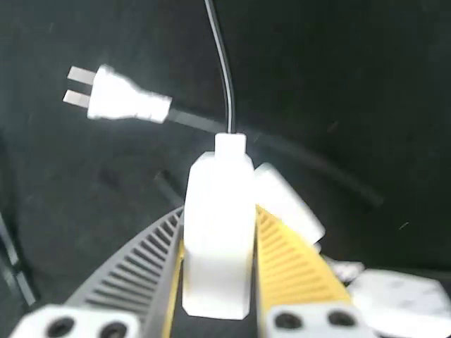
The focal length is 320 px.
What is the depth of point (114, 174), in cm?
18.3
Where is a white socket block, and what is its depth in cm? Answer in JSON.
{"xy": [217, 233], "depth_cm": 11.5}
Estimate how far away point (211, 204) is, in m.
0.12
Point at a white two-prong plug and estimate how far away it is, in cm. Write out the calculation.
Location: (120, 103)
Opposite edges: (67, 90), (166, 95)
Span in pixels = √((166 - 67)² + (95 - 90)²) = 99 px
Physical span ≈ 5.3 cm
Distance = focal length · physical span / span in pixels = 320 · 5.3 / 99 = 17.1 cm
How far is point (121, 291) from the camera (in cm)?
8.5
